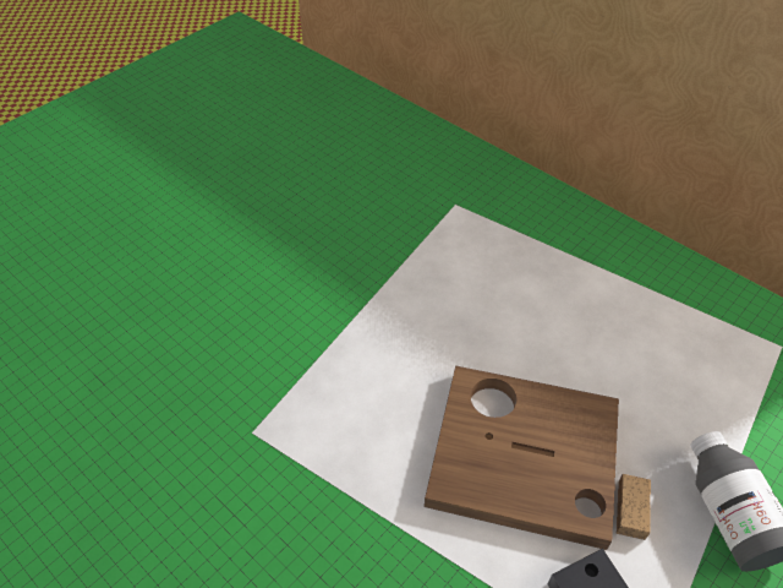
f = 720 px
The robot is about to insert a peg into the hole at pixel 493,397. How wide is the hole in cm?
4.6
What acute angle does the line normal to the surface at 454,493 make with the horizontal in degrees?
90
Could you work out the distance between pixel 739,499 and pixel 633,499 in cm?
8.7
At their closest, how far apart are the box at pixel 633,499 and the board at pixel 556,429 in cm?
0.7
